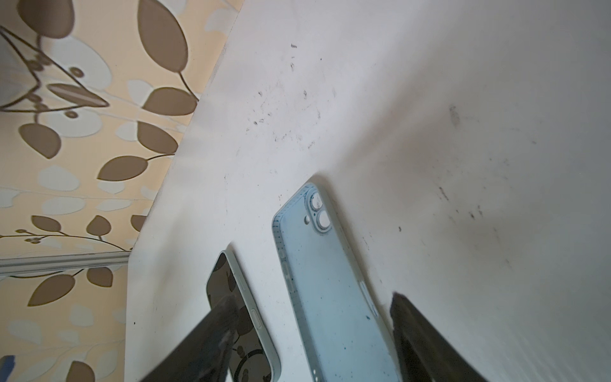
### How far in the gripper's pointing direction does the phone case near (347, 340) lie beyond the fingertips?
About 0.033 m.

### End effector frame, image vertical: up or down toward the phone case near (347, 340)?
Down.

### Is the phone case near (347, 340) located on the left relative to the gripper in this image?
Nope.

